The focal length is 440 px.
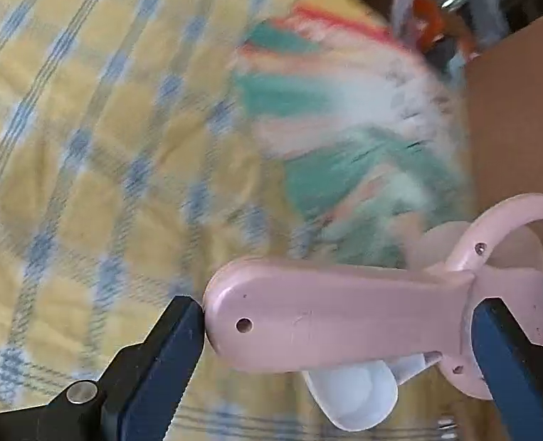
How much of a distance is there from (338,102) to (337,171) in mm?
47

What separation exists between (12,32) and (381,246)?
0.226 m

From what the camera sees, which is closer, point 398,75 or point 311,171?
point 311,171

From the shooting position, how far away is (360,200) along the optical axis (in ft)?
0.810

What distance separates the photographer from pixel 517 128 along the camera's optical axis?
0.995 feet

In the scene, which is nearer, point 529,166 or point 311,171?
point 311,171

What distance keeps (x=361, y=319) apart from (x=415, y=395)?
13.6 cm

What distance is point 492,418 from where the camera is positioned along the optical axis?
247mm

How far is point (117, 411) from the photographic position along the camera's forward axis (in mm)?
74

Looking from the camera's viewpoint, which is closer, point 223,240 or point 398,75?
point 223,240

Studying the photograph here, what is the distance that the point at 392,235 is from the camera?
0.253 metres

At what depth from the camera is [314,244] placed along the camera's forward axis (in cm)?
22.2

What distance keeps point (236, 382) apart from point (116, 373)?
10.1 centimetres

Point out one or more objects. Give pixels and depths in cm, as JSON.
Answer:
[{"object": "pink fan", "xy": [341, 325], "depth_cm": 12.5}]

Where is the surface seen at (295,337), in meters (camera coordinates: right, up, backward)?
(0.006, -0.033, -0.123)

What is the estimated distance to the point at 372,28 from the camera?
0.980 feet

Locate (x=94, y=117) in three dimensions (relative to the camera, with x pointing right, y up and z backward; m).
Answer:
(-0.079, 0.043, -0.179)

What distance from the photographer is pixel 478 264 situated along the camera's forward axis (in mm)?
136
